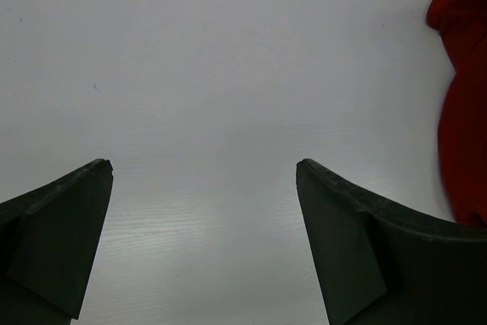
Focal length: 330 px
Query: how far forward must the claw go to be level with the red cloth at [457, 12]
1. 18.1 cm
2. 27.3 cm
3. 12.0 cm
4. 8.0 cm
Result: 2
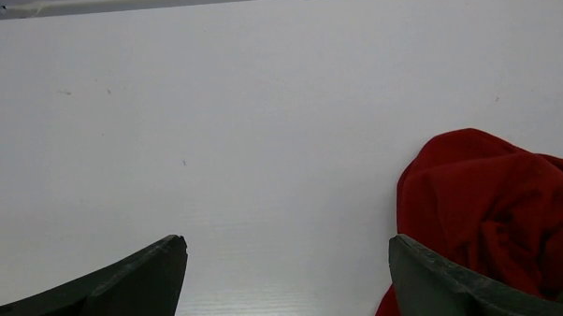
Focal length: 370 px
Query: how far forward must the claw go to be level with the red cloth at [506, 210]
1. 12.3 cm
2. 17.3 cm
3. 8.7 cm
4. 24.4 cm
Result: 3
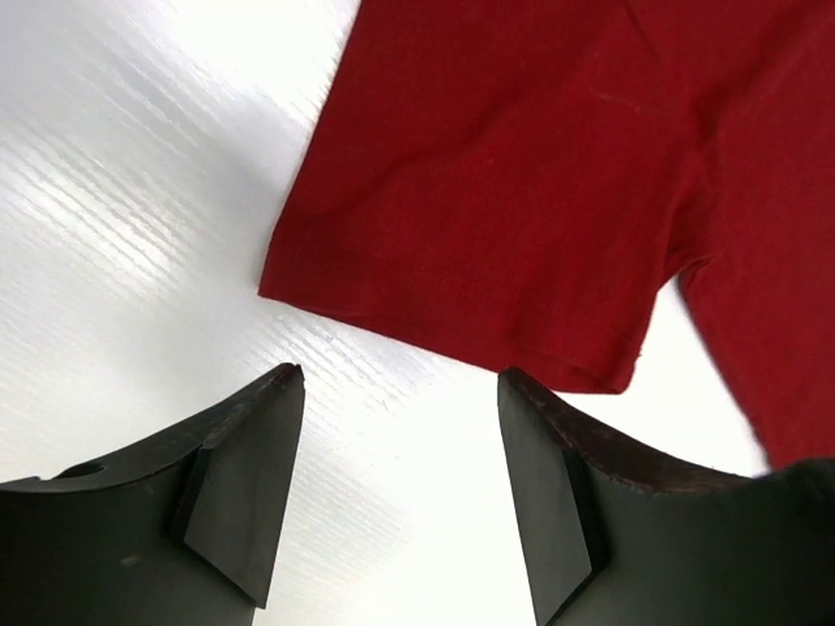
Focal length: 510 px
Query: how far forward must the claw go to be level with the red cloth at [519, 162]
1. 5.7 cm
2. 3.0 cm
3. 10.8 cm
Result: 3
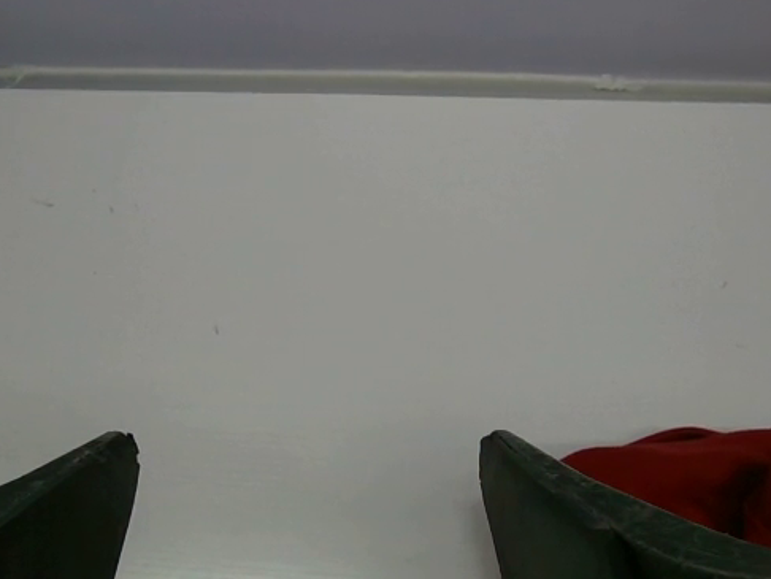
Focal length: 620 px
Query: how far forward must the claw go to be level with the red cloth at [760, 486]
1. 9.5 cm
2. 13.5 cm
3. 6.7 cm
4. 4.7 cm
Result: 3
